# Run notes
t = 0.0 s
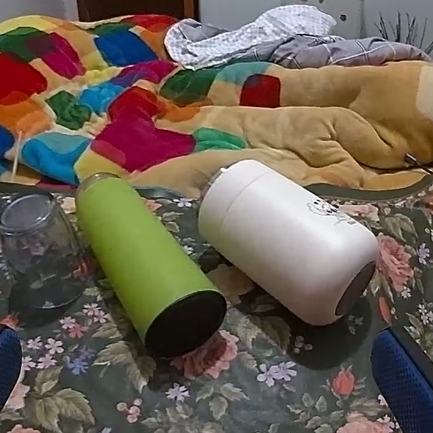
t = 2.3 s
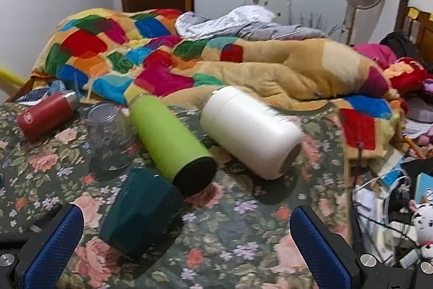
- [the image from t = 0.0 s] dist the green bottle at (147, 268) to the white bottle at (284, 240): 0.098 metres.
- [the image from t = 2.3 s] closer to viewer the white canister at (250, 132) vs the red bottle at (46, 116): The white canister.
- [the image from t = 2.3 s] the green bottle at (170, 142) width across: 0.064 metres.
